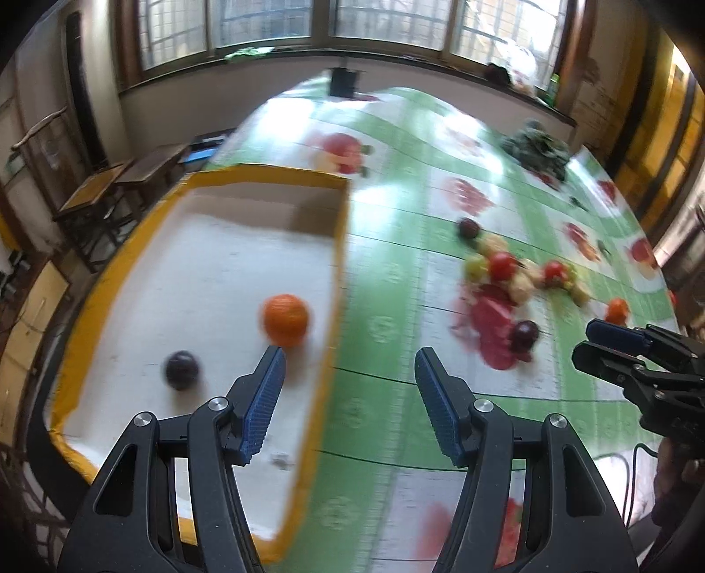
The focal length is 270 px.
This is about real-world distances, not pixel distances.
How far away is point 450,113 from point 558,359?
0.531 meters

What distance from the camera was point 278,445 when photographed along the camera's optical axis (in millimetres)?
143

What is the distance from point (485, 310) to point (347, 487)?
18.1cm

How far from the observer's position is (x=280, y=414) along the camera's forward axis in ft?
0.509

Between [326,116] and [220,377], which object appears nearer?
[220,377]

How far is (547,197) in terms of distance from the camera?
378 mm

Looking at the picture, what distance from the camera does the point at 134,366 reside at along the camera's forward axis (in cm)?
15.4

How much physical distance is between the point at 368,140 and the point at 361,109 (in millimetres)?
80

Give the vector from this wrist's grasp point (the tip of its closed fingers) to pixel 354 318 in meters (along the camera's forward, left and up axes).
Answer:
(0.075, -0.005, 0.012)

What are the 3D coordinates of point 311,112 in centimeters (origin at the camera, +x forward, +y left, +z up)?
(35.3, 5.8, 27.0)

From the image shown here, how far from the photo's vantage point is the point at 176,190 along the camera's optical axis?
22.8 centimetres

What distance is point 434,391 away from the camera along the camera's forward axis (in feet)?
0.300

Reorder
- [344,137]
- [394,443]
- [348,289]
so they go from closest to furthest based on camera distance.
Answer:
[394,443] → [348,289] → [344,137]

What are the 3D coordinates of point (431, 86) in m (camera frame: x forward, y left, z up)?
(0.967, -0.383, 0.938)

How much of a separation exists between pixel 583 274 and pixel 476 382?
0.253 metres

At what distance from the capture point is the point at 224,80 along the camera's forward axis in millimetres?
1003

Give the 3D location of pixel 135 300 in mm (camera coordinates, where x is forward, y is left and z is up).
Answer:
(184, 187, -11)

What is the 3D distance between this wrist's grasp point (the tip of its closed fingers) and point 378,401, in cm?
5.8

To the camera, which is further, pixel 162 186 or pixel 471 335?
pixel 162 186

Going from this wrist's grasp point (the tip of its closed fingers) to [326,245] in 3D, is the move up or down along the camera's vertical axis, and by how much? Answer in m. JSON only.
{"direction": "up", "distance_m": 0.073}

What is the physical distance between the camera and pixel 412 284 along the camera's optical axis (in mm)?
231

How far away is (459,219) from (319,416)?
0.873ft

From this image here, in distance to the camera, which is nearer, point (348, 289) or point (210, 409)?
point (210, 409)

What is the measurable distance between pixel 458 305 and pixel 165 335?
0.793 ft

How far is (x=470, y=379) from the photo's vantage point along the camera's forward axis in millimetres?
179

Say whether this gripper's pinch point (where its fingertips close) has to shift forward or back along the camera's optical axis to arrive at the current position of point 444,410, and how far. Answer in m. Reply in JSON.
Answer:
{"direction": "back", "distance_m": 0.050}

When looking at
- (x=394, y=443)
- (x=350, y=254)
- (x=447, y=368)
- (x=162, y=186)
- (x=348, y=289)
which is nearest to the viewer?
(x=394, y=443)
